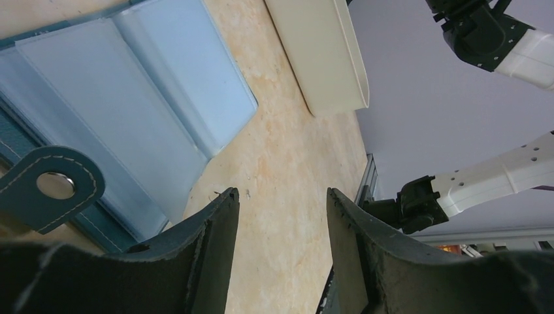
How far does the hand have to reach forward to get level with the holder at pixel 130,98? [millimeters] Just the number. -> 30
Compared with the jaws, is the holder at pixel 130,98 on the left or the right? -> left
